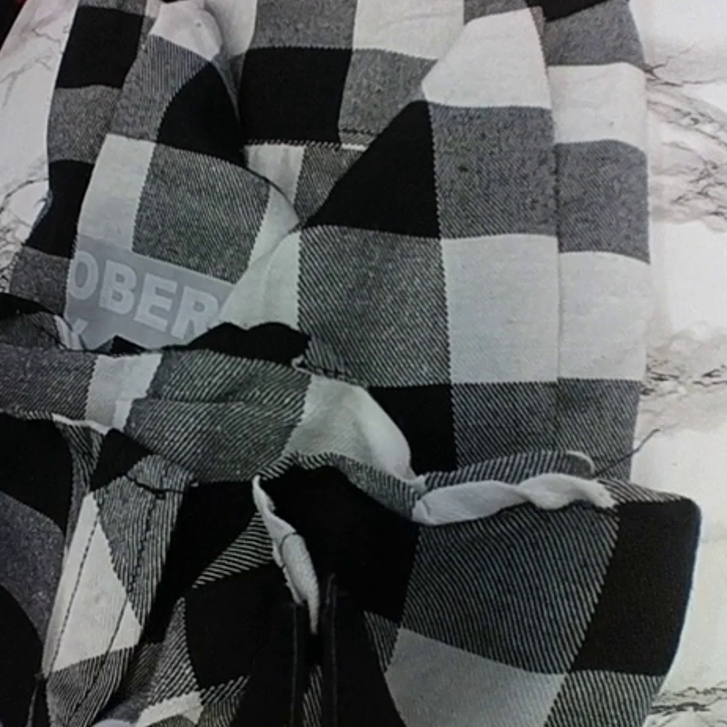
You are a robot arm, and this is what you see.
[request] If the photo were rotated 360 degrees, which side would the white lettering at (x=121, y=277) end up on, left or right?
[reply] Left.
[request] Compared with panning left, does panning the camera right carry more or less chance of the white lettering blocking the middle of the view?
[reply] Less.
